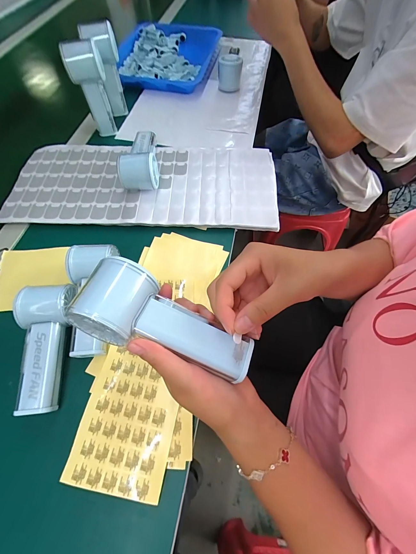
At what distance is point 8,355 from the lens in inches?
16.94

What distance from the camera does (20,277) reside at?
14.28 inches

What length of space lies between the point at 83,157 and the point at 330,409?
2.038 ft

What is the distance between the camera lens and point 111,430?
0.273m

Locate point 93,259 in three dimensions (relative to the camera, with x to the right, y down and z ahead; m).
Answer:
(-0.158, -0.024, 0.339)

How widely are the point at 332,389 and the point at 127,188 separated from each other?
461 mm

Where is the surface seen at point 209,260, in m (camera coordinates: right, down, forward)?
(0.003, -0.026, 0.384)

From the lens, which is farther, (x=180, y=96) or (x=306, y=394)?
(x=180, y=96)

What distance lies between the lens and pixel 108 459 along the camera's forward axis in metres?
0.261

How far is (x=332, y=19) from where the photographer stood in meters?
0.632

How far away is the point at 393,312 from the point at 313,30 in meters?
0.784

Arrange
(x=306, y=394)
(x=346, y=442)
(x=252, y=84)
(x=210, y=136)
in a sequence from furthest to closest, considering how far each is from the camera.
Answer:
(x=252, y=84)
(x=210, y=136)
(x=306, y=394)
(x=346, y=442)

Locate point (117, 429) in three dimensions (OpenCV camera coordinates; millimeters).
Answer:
(-101, 170, 274)

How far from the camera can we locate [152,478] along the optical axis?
256 millimetres

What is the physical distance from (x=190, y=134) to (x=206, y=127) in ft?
0.163

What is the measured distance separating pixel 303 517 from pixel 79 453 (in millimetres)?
226

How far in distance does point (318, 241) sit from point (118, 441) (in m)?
1.215

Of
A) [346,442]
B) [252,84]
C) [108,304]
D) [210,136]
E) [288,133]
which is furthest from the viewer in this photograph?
[288,133]

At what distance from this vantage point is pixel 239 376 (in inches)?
8.09

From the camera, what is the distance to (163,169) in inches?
18.77

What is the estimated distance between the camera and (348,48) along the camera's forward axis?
66.2 cm

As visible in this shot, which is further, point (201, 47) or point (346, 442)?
point (201, 47)

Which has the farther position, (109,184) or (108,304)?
(109,184)
